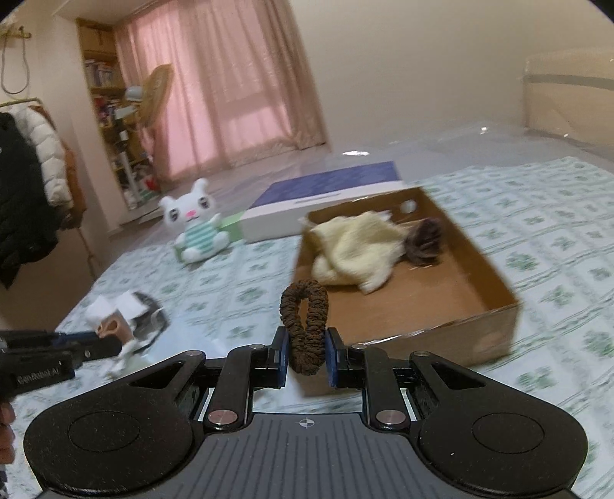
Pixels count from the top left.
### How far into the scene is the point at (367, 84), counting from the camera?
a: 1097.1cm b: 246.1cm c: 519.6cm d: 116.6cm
d: 116.6cm

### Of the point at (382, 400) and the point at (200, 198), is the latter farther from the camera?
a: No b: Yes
b: Yes

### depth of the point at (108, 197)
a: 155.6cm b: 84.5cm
a: 155.6cm

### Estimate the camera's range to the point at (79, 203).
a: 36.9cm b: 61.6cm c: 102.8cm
c: 102.8cm

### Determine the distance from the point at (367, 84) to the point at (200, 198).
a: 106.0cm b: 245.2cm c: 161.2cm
a: 106.0cm

